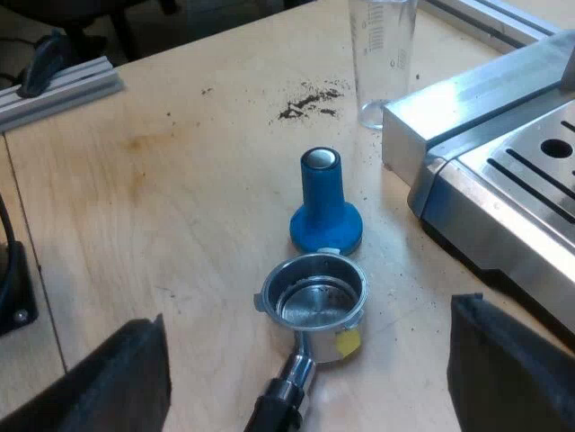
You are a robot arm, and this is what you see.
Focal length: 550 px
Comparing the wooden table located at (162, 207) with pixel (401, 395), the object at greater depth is the wooden table located at (162, 207).
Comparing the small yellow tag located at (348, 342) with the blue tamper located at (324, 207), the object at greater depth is the blue tamper.
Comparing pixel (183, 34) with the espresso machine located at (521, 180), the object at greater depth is pixel (183, 34).
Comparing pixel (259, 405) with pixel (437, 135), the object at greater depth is pixel (437, 135).
